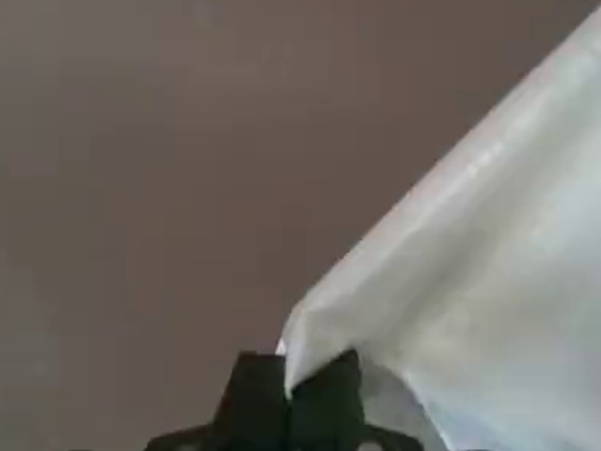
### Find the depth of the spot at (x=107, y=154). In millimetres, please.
The camera is 328mm from the spot at (x=107, y=154).

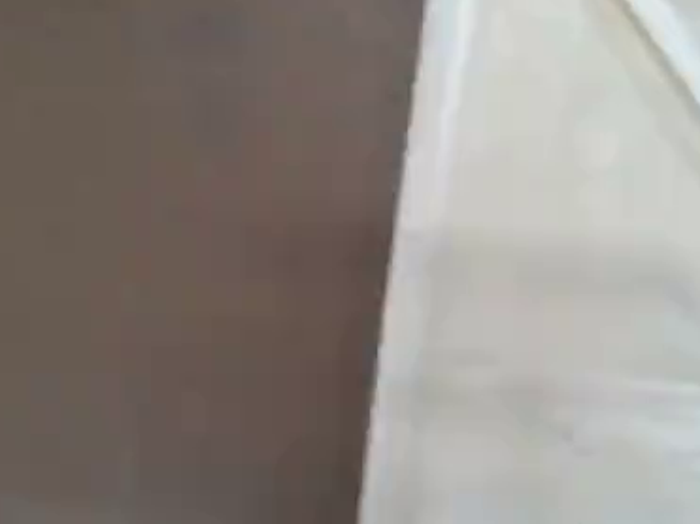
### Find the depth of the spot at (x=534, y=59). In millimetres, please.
The camera is 469mm from the spot at (x=534, y=59).

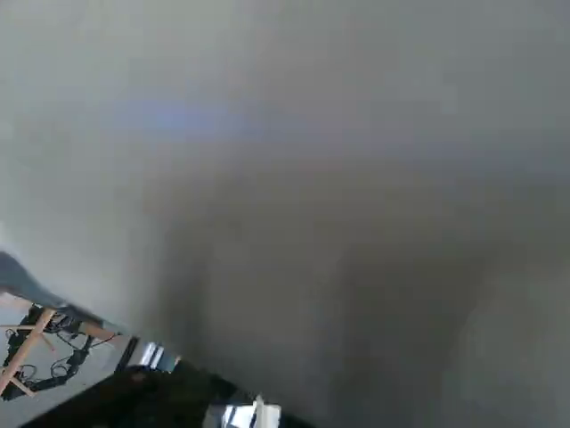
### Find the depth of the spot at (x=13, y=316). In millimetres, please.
The camera is 950mm from the spot at (x=13, y=316).

